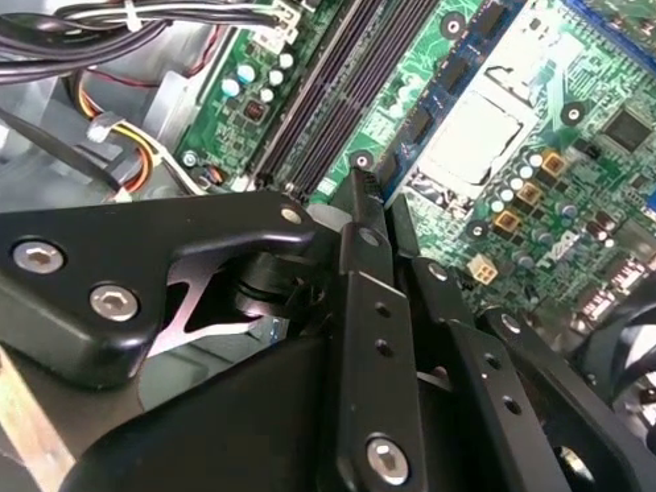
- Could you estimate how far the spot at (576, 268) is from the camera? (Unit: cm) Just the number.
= 29
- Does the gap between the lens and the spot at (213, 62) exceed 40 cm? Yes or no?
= no
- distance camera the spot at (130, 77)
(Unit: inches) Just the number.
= 10
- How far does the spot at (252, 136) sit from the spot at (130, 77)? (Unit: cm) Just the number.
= 7
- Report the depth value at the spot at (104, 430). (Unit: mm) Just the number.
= 69
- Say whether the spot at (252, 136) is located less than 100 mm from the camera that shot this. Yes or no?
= no
